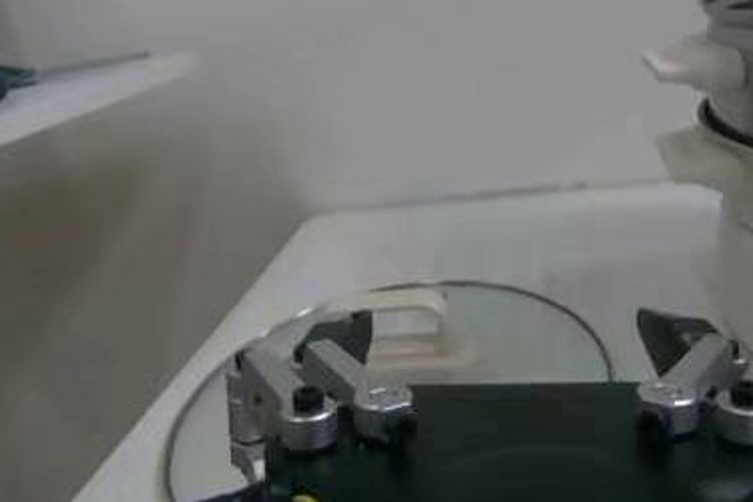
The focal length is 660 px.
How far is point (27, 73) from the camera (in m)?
0.575
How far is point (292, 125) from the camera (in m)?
0.762
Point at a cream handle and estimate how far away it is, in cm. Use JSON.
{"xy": [699, 65], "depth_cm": 36.5}
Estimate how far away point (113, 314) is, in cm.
85.5
